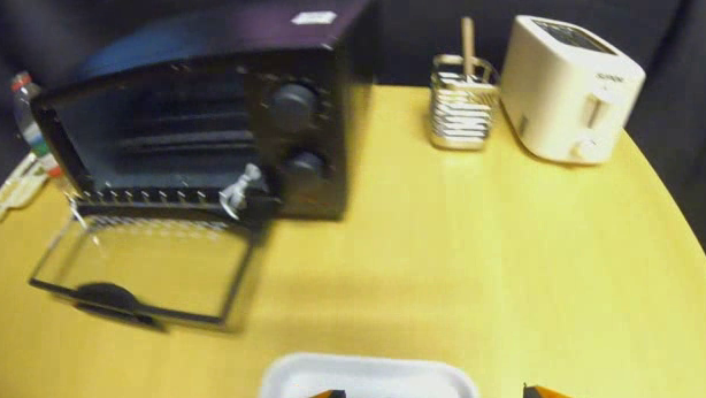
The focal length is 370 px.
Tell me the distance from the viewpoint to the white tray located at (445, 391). ~242mm
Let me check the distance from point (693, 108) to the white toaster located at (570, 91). ~497mm
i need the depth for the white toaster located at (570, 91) ~371mm
